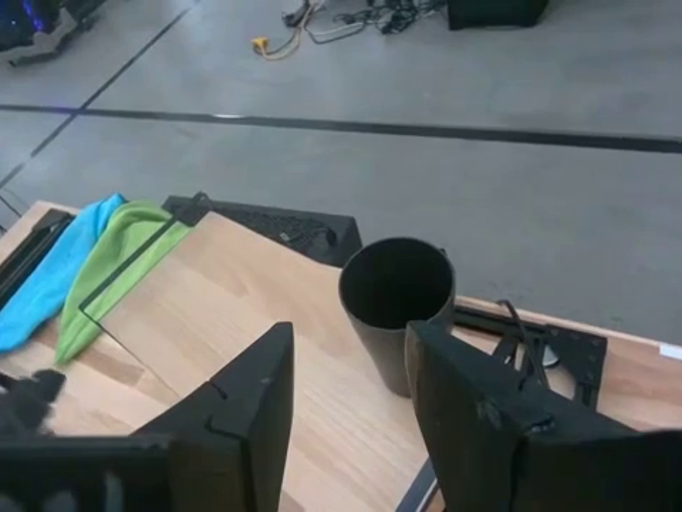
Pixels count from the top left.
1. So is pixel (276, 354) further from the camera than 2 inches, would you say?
Yes.
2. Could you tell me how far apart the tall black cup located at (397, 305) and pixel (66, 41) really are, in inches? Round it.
209 inches.
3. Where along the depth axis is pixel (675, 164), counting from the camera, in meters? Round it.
1.74 meters.
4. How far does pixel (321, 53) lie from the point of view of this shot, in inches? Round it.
115 inches.
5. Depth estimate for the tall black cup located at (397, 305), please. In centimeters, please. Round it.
38 centimeters.
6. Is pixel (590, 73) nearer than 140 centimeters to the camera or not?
No.
